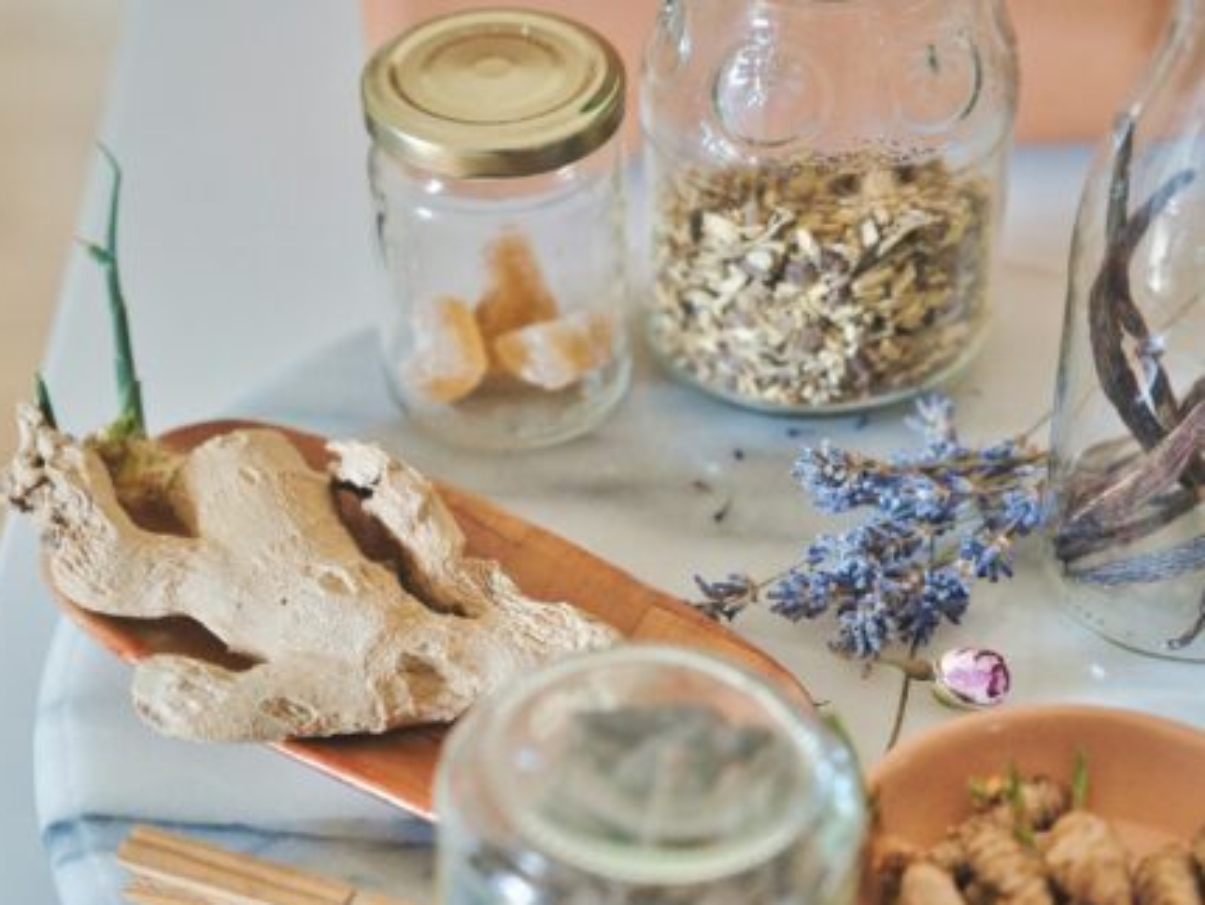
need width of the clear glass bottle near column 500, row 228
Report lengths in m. about 0.049 m
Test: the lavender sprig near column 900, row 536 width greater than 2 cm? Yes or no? yes
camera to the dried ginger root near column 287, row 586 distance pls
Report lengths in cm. about 63.8 cm
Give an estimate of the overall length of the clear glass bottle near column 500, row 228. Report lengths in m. about 0.090 m
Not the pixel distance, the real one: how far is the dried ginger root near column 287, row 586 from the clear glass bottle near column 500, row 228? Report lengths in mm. about 119 mm
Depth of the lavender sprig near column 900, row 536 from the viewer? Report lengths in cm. about 66.9 cm
